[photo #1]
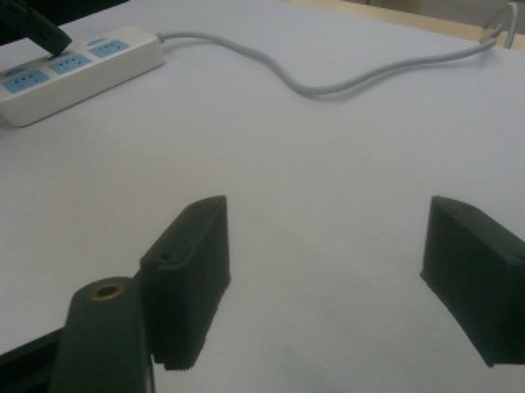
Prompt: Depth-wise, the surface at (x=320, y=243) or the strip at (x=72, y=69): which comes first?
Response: the surface at (x=320, y=243)

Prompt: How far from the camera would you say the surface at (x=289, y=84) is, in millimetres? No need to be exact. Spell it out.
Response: three hundred forty millimetres

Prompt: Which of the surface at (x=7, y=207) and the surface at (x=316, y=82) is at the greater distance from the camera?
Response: the surface at (x=316, y=82)

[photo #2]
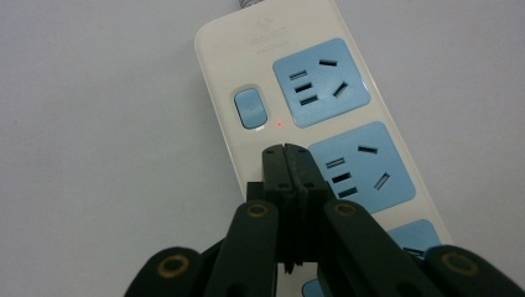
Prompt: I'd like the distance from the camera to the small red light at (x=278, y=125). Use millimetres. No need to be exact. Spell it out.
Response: one hundred seventeen millimetres

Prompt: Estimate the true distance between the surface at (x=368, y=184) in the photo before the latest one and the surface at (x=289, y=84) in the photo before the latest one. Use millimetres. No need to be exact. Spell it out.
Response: one hundred forty-five millimetres

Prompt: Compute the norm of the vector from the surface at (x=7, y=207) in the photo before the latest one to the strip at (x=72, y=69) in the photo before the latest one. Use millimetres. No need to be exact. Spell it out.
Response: one hundred fifty-three millimetres

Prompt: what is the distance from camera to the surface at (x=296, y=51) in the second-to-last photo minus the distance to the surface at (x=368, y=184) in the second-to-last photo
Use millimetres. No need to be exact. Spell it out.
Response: one hundred forty-five millimetres

